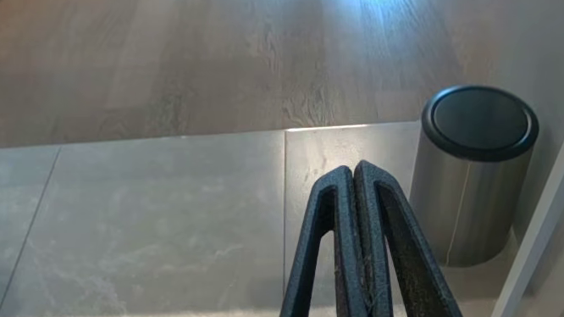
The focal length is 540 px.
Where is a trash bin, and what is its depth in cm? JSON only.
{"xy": [479, 123], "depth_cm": 95.9}
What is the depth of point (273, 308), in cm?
107.2
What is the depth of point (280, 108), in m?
1.467
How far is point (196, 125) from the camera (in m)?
1.438
